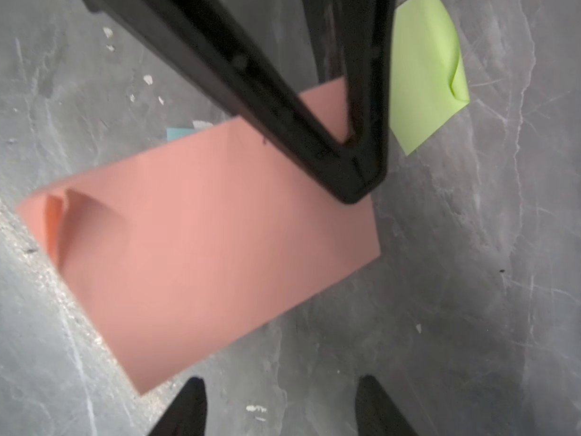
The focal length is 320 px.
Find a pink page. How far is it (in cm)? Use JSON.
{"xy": [193, 238], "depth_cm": 7.5}
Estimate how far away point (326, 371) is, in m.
0.190
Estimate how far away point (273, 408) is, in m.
0.182
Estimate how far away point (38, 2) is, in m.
0.149
